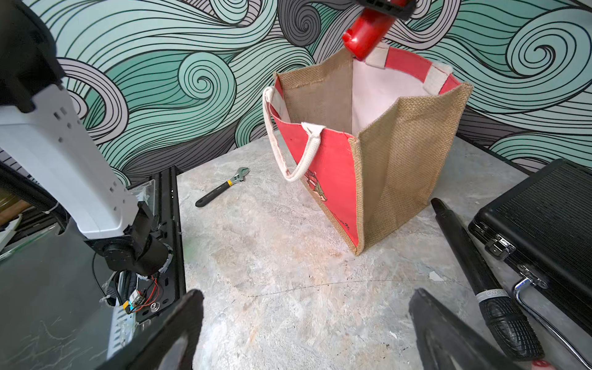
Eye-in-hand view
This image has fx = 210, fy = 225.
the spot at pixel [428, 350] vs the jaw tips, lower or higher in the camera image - lower
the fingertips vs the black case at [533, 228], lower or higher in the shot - lower
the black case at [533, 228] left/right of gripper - right
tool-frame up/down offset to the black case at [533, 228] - down: 11 cm
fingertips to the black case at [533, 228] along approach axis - 19 cm
